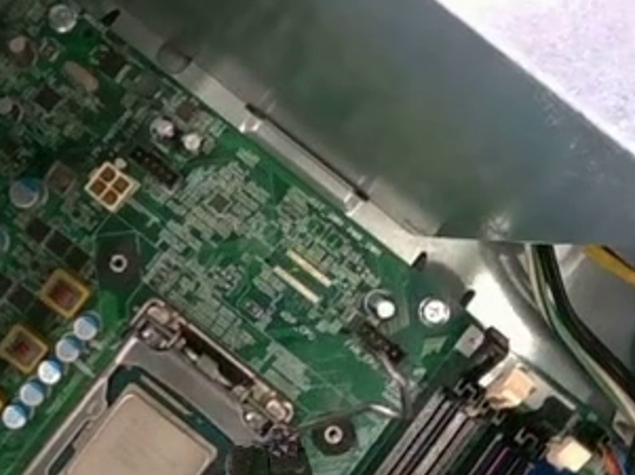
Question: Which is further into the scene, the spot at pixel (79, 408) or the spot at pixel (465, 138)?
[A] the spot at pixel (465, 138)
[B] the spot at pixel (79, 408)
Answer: [B] the spot at pixel (79, 408)

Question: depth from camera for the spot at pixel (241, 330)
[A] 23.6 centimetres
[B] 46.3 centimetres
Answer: [A] 23.6 centimetres

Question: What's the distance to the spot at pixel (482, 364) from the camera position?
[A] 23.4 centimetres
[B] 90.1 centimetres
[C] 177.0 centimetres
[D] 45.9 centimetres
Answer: [A] 23.4 centimetres

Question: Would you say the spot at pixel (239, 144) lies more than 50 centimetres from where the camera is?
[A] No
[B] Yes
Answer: [A] No

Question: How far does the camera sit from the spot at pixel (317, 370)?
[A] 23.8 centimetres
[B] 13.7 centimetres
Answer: [A] 23.8 centimetres

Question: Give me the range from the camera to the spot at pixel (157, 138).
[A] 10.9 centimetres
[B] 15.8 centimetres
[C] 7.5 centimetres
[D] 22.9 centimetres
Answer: [D] 22.9 centimetres

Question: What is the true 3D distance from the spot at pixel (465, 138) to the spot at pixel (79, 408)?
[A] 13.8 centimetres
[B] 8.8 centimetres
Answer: [A] 13.8 centimetres

